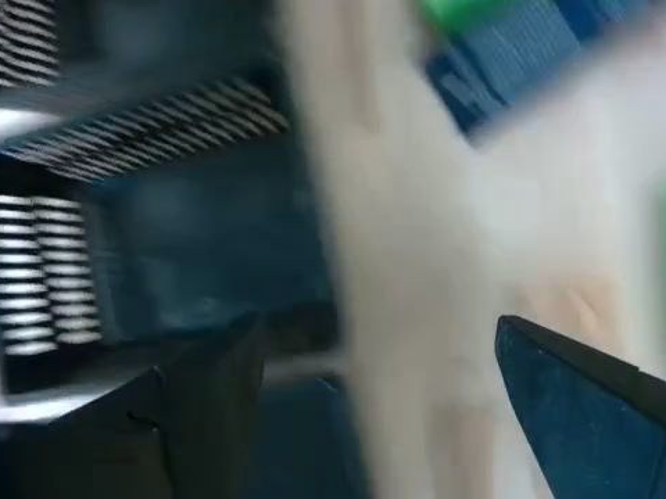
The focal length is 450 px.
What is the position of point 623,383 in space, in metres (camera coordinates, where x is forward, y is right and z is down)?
(0.069, 0.046, 0.021)

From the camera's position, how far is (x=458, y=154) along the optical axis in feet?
0.654

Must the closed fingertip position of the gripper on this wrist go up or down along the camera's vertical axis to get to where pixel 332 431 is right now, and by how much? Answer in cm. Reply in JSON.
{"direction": "down", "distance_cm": 6.4}

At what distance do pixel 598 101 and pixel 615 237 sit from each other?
0.190ft

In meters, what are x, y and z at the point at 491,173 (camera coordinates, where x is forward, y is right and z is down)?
(0.196, 0.070, -0.033)

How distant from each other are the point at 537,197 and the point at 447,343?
0.244 feet

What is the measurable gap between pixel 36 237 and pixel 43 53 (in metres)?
0.101

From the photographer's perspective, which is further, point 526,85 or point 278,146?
point 278,146

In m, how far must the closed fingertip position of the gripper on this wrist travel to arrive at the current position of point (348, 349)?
0.102

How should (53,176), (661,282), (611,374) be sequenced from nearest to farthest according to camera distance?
(611,374), (661,282), (53,176)

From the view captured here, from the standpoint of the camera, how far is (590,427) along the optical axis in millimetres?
72

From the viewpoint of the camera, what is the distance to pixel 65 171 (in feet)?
0.720

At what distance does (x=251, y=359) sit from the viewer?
0.094m

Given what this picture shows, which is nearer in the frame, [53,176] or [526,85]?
[526,85]

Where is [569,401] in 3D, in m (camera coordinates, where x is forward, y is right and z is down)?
(0.077, 0.041, 0.027)

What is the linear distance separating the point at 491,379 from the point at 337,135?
13.0cm

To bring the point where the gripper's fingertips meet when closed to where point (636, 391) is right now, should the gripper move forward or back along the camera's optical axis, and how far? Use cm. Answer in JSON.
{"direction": "back", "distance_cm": 4.3}

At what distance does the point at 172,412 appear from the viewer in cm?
6.1

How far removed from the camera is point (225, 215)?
0.726 feet

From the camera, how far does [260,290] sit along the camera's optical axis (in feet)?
0.704

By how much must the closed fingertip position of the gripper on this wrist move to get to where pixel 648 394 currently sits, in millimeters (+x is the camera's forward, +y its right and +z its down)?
(-44, 35, 1)

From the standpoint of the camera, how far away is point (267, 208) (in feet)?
0.711

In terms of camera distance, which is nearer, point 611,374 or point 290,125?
point 611,374

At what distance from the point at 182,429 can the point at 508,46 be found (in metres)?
0.187

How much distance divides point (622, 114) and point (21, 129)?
25.0 cm

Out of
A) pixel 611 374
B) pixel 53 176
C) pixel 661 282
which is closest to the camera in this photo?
pixel 611 374

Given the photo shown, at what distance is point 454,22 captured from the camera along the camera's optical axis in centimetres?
18.6
